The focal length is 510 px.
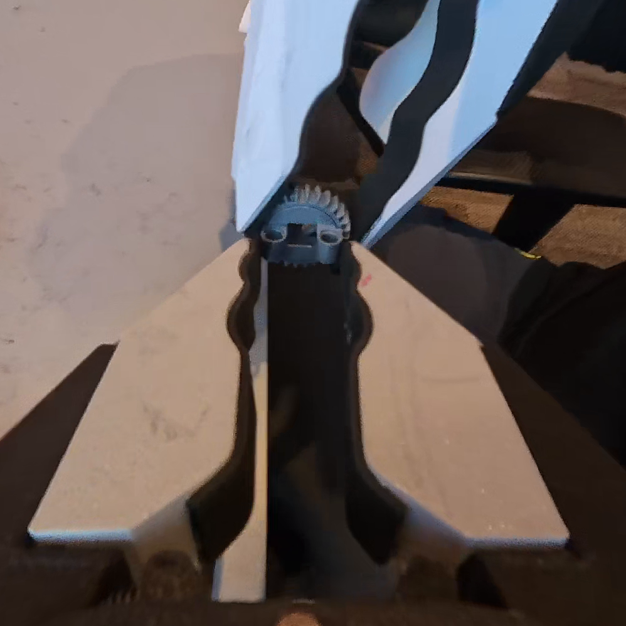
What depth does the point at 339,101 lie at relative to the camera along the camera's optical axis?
31.8 centimetres

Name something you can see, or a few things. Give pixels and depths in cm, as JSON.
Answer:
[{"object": "bench", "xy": [14, 30], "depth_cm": 25.0}, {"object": "grey gear assembly", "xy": [305, 227], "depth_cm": 14.7}]

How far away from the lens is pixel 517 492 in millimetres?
70

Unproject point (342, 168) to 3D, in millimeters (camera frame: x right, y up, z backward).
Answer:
(17, 85, -290)

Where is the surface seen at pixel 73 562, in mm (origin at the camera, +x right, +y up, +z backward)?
(-29, -30, -62)

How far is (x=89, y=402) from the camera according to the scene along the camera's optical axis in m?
0.082

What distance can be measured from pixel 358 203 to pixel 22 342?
0.133 m

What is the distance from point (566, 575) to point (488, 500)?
1.2 centimetres

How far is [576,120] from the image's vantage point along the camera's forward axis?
404 millimetres

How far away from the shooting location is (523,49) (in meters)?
0.137

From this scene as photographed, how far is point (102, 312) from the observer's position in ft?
0.650

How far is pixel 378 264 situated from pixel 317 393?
0.365ft

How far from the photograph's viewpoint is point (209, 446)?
0.247 feet

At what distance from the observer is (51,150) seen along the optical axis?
22.4 cm
